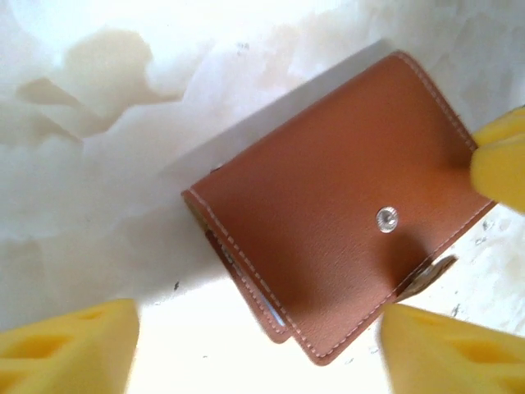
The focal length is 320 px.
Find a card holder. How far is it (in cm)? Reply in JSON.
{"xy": [323, 219], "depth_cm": 11.1}
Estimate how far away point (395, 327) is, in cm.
8.3
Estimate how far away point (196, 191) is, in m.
0.10
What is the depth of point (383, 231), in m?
0.12
